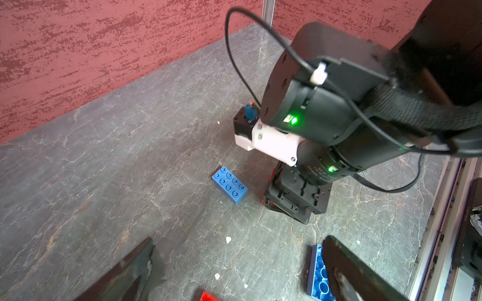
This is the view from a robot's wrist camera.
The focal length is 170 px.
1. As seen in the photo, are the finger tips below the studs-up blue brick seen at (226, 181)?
Yes.
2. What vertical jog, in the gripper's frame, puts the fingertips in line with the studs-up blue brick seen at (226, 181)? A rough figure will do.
It's 10 centimeters down.
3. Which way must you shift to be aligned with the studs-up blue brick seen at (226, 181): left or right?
I'm going with left.
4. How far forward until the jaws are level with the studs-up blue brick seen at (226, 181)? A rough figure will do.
Still 19 centimeters.
